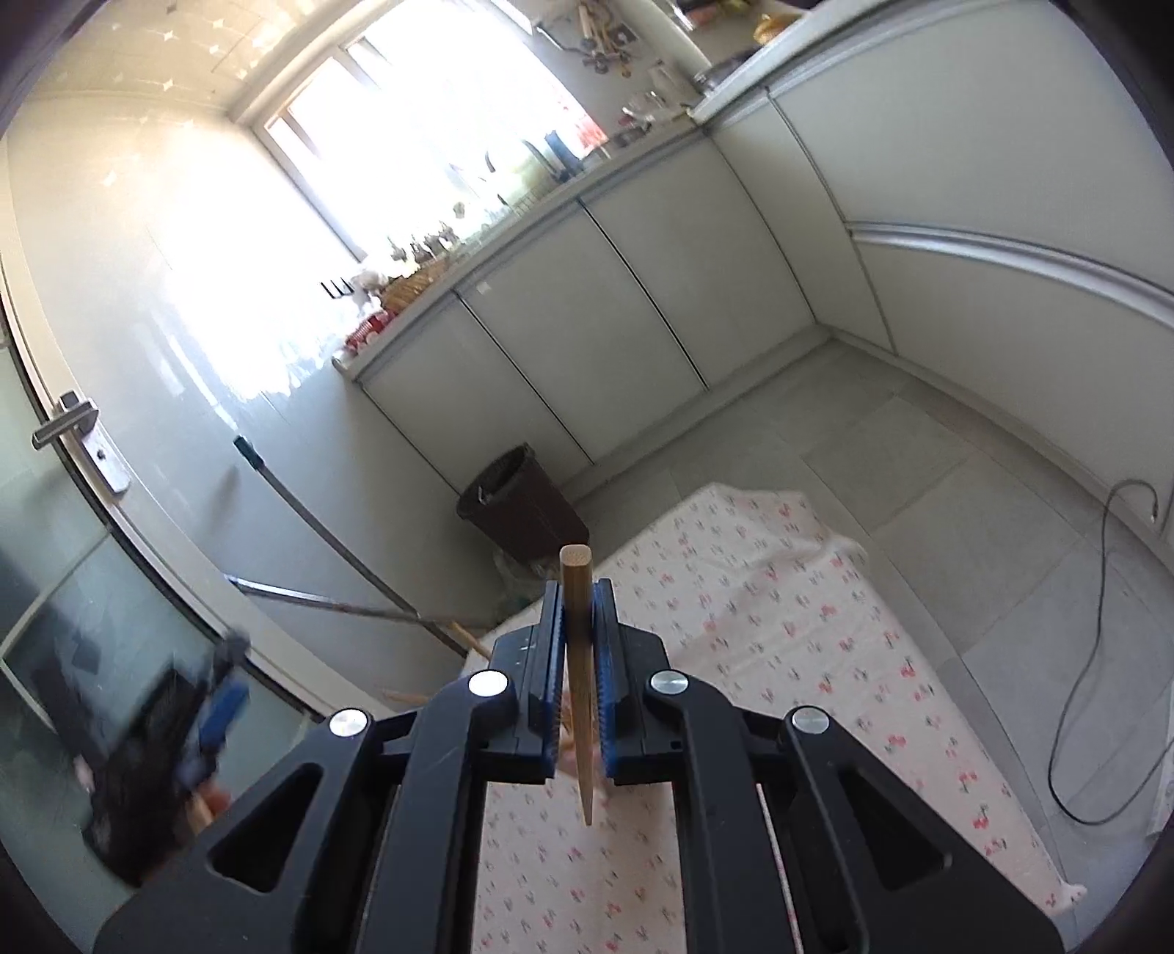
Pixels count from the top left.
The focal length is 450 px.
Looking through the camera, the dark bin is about 1086 millimetres away.
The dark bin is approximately 216 millimetres in width.
